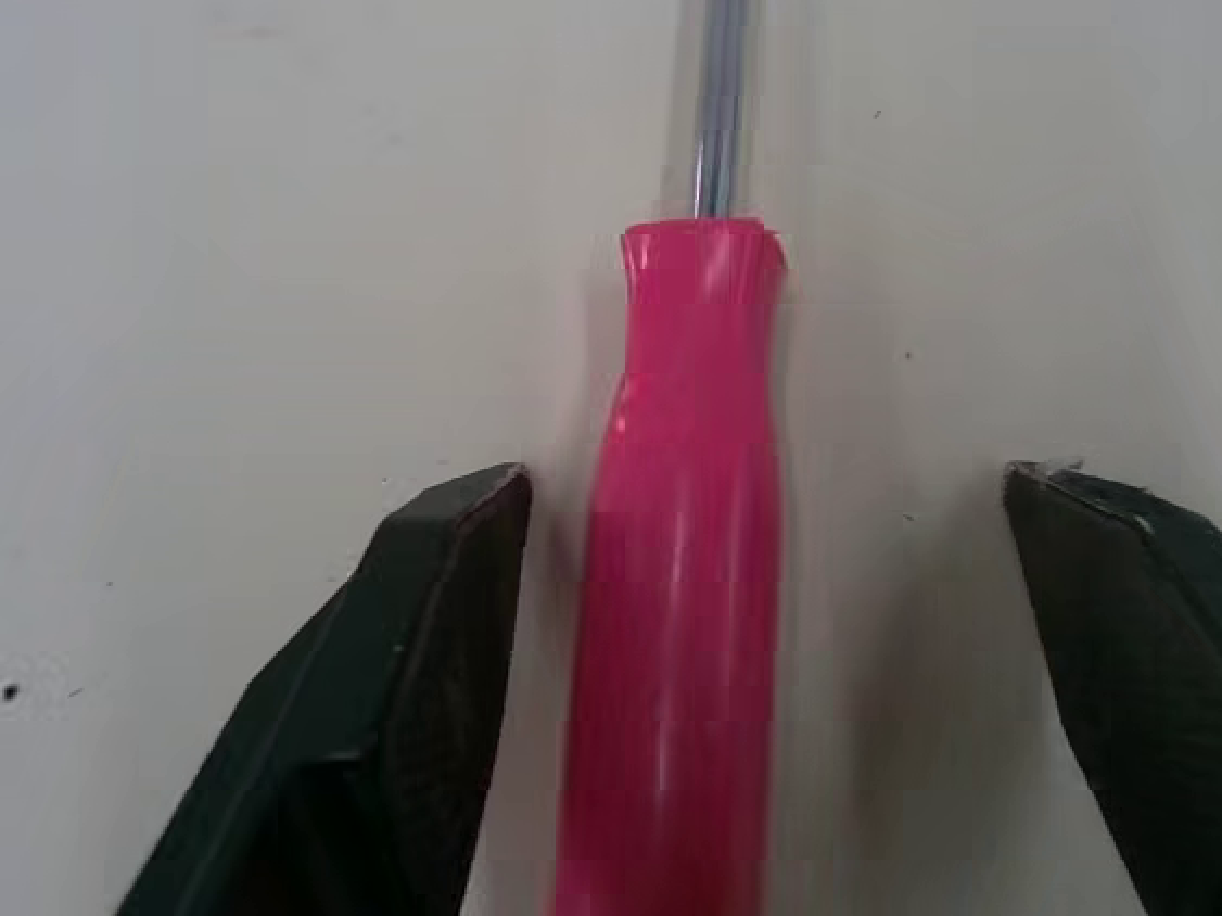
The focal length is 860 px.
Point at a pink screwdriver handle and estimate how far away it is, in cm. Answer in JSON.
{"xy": [663, 804], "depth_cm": 8.5}
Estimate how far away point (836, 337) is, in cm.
10.5
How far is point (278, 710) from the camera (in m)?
0.061
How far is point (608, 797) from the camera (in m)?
0.086
